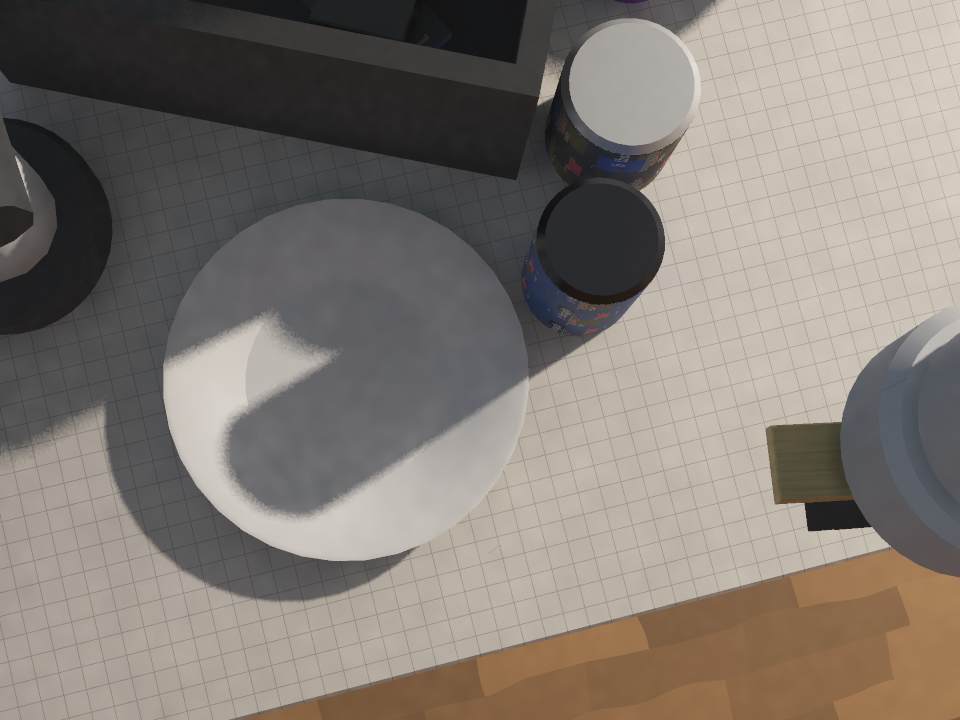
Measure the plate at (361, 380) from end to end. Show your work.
True size ≈ 20.4 cm
Endpoints: (163, 380), (528, 380)
Size in pixels = 528 − 163 = 365 px
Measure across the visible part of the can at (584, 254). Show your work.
True size ≈ 6.3 cm
Endpoints: (535, 233), (649, 282)
Size in pixels = √((649 − 535)² + (282 − 233)²) = 124 px
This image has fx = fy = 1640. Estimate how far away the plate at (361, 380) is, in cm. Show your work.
Depth = focal length × true size ÷ size in pixels = 1640 × 20.4 ÷ 365 = 91.7 cm
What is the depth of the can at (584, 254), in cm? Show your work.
Depth = focal length × true size ÷ size in pixels = 1640 × 6.3 ÷ 124 = 83.3 cm
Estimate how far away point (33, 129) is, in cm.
91.4
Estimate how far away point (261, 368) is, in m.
0.933
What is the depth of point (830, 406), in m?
0.949
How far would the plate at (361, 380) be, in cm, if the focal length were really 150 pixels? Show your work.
Depth = focal length × true size ÷ size in pixels = 150 × 20.4 ÷ 365 = 8.4 cm
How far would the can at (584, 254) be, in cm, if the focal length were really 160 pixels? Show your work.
Depth = focal length × true size ÷ size in pixels = 160 × 6.3 ÷ 124 = 8.1 cm
